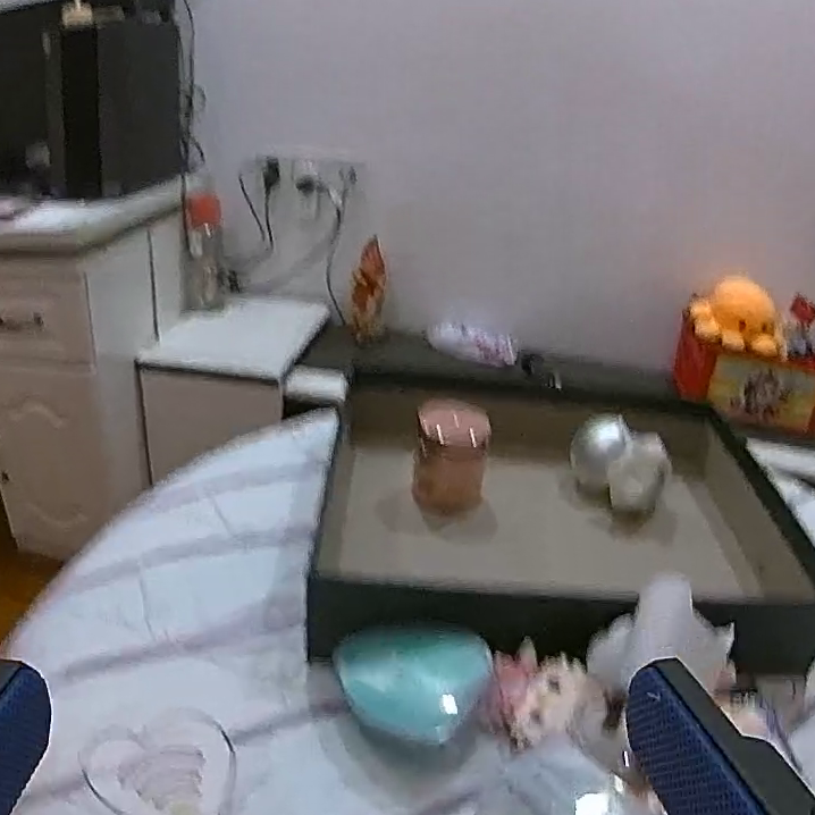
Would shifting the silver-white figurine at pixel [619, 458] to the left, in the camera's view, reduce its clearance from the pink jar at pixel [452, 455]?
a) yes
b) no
a)
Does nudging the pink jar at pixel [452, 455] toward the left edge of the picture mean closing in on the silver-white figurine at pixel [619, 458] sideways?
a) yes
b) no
b)
